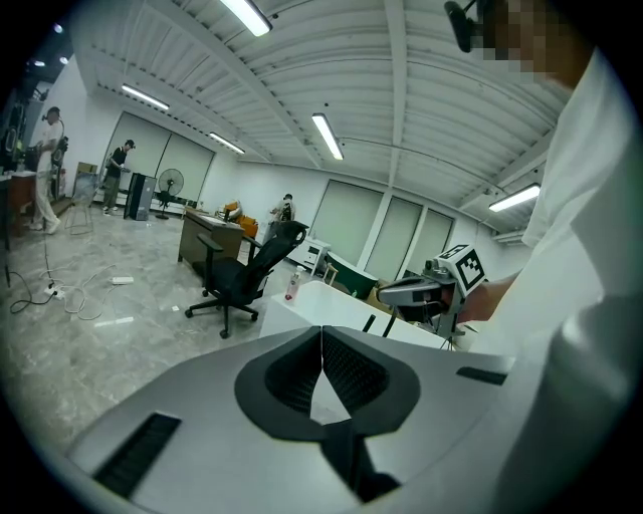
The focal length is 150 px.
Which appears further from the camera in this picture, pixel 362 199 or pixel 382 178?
pixel 362 199

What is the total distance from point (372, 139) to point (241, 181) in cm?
470.4

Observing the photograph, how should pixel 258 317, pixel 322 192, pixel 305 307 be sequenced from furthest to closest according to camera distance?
pixel 322 192 → pixel 258 317 → pixel 305 307

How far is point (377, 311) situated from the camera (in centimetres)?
129.6

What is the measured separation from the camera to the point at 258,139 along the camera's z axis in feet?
10.804

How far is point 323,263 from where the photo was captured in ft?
12.054

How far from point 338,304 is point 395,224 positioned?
9.818 feet

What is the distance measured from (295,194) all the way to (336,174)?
1.271 meters

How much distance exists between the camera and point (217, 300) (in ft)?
3.899

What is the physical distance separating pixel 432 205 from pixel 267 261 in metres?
3.758

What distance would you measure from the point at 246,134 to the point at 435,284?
484.3cm

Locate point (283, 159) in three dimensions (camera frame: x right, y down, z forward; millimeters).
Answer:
(-1137, -2989, 4148)

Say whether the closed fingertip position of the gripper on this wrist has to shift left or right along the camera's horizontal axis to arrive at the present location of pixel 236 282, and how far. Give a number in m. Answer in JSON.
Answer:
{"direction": "left", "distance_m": 0.602}

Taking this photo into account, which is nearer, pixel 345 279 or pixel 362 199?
pixel 345 279

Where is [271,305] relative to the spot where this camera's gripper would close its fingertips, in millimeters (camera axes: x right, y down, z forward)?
(-315, 260, 794)

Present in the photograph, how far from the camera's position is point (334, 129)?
2236 mm

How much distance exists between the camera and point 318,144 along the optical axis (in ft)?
9.531

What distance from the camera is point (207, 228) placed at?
139.5 cm

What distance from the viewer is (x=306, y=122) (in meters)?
2.249

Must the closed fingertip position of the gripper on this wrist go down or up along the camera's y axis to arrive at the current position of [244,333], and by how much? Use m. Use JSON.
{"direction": "down", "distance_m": 0.629}

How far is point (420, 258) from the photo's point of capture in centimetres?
316.8

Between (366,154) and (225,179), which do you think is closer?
(366,154)

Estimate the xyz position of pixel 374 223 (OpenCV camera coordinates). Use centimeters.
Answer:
(128.6, -78.8, 350.3)

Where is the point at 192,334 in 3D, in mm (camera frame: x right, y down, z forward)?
(-989, 610, 886)

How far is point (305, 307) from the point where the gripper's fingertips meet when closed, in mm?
891

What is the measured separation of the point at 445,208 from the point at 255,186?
18.222 ft

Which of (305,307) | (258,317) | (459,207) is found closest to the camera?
(305,307)
